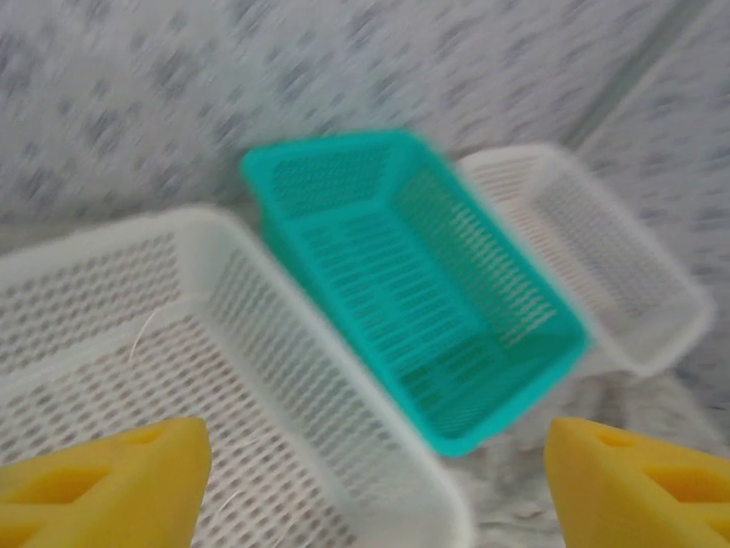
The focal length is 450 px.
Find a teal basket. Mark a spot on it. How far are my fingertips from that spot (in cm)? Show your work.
Where the fingertips would meet: pixel (376, 443), depth ≈ 9.3 cm
Teal basket: pixel (445, 308), depth ≈ 56.6 cm
Forward = object depth − fingertip depth = 56.6 − 9.3 = 47.3 cm
Right of the fingertips ≈ 9.3 cm
Down from the fingertips ≈ 0.8 cm
Total distance = √(forward² + right² + down²) = √(47.3² + 9.3² + 0.8²) = 48.2 cm
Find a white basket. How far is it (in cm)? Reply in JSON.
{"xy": [650, 313], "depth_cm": 66.1}
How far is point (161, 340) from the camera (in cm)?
40.9
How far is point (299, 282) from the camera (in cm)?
43.9
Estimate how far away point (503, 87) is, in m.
0.61
